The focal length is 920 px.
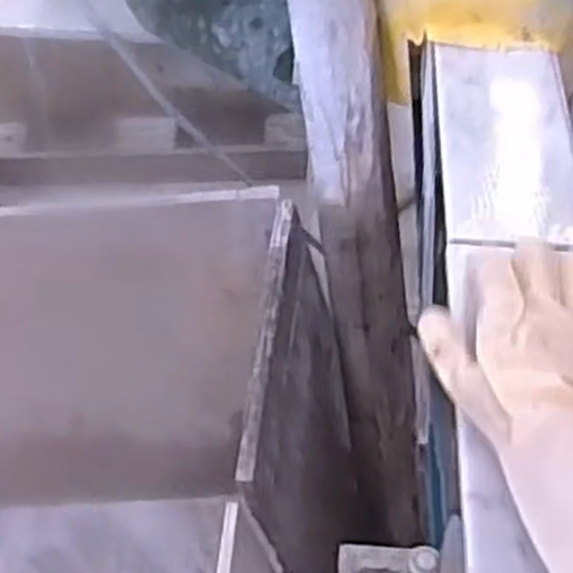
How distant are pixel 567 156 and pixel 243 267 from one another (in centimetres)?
38.5

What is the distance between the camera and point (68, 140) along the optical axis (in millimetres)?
1723

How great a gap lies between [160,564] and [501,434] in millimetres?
875

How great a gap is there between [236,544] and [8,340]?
482 millimetres

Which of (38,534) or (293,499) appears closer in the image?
(293,499)

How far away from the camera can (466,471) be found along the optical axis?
566mm

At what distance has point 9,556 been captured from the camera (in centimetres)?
131.7

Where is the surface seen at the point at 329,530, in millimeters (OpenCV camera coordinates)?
(47, 277, 1120)

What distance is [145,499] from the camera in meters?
1.30

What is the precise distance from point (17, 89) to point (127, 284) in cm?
81.8

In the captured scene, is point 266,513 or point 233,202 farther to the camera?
point 233,202

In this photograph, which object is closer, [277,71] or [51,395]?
[277,71]

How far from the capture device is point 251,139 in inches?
68.65

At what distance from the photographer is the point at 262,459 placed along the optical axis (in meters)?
0.79

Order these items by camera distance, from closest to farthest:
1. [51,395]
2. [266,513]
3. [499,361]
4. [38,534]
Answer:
[499,361] → [266,513] → [51,395] → [38,534]

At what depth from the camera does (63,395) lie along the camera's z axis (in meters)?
1.20

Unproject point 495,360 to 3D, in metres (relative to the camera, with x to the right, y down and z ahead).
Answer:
(0.121, 0.041, 0.557)

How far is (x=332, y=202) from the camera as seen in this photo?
94.4cm

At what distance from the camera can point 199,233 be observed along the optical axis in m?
0.95

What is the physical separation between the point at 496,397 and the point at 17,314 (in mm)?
702

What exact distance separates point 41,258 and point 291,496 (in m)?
0.37

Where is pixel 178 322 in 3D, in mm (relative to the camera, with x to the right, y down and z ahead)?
(-126, 40, 1088)

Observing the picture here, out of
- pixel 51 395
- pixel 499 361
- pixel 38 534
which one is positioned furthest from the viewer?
pixel 38 534
